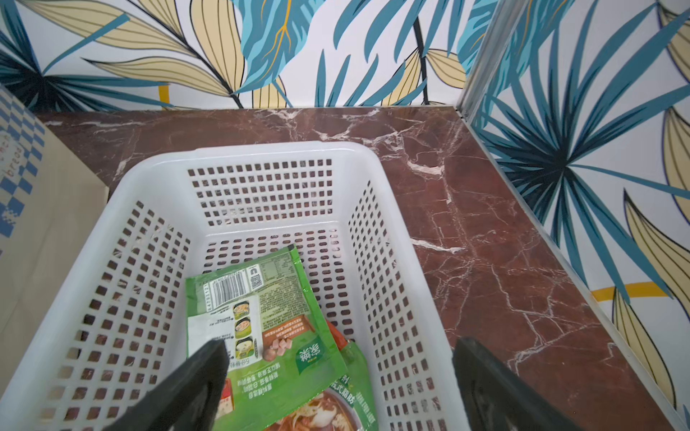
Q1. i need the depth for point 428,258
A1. 32.6 cm.

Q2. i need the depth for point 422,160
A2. 44.3 cm.

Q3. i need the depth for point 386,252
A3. 23.3 cm.

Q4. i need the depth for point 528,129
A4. 44.5 cm.

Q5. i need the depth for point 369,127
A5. 49.7 cm.

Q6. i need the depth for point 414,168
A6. 43.0 cm.

